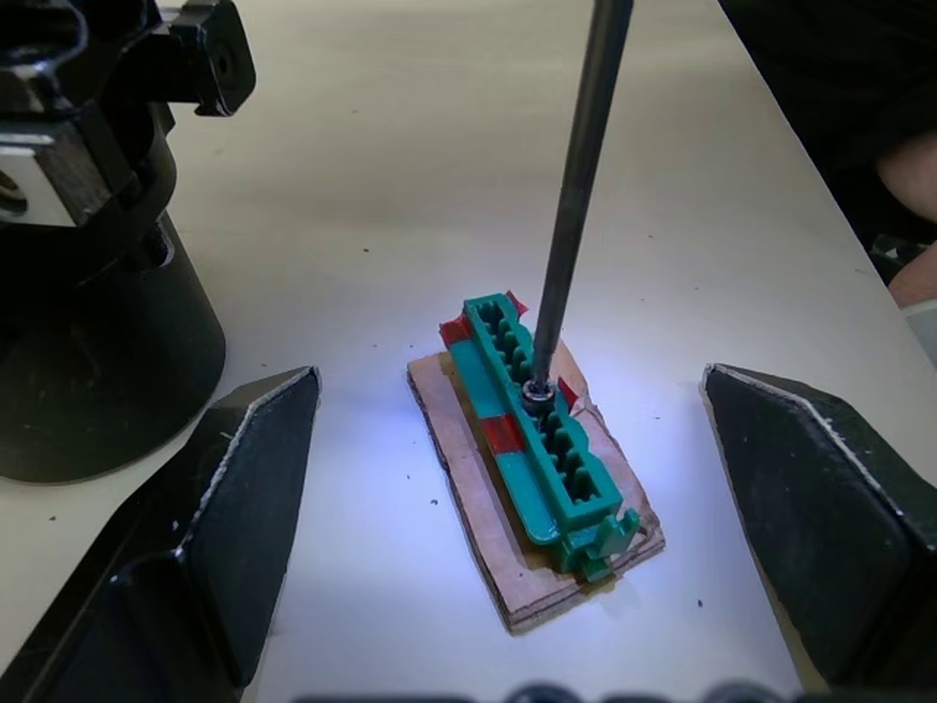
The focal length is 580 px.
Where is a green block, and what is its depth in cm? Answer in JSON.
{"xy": [564, 494], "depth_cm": 8.0}
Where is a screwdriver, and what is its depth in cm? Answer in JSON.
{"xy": [542, 387], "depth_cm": 8.7}
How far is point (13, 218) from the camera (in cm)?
5.9
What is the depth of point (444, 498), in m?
0.098
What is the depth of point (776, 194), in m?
0.154
